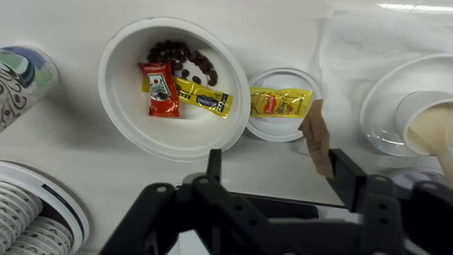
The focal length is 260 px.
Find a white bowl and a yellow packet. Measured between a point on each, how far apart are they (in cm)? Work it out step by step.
White bowl: at (192, 136), depth ≈ 29.9 cm
Yellow packet: at (281, 102), depth ≈ 28.1 cm
Difference in the image plane ≈ 10.6 cm
Depth difference = 29.9 − 28.1 = 1.8 cm
Distance = √(difference in the image plane² + depth difference²) = √(10.6² + 1.8²) = 10.8 cm
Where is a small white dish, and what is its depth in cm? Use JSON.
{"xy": [281, 131], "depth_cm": 30.0}
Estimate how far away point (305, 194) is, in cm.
36.7
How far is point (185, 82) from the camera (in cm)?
28.3
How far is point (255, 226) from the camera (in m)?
0.085
